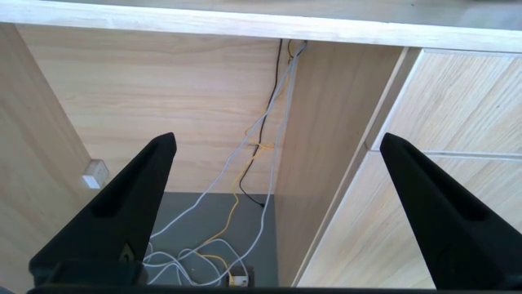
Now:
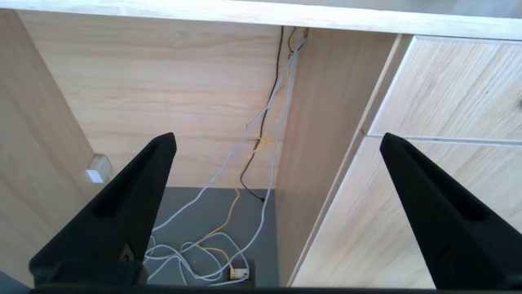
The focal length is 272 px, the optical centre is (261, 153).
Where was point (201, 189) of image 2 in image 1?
[200, 194]
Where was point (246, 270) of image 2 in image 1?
[245, 278]
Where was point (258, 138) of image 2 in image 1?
[257, 144]
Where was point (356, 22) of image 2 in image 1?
[361, 35]
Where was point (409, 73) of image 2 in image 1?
[416, 87]
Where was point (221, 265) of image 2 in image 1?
[220, 272]
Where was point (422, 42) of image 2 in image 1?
[430, 55]
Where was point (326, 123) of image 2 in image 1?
[327, 133]
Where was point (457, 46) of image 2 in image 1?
[468, 59]
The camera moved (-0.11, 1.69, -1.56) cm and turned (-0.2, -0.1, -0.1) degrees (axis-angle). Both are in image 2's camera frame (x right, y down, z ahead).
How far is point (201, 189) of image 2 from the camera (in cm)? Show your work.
Match in image 1: (200, 194)
Lens distortion: small
With the camera's turn undone = (200, 194) rotated by (0.2, 0.1, 0.1) degrees = (200, 193)
Shift in y = 193 - 189 = 4 px, too small to triangulate
Estimated depth ≈ 120.3 cm
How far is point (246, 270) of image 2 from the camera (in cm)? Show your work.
Match in image 1: (245, 278)
Lens distortion: small
With the camera's turn undone = (245, 278) rotated by (0.2, 0.1, 0.1) degrees = (245, 277)
Shift in y = 277 - 270 = 7 px, too small to triangulate
Estimated depth ≈ 100.3 cm
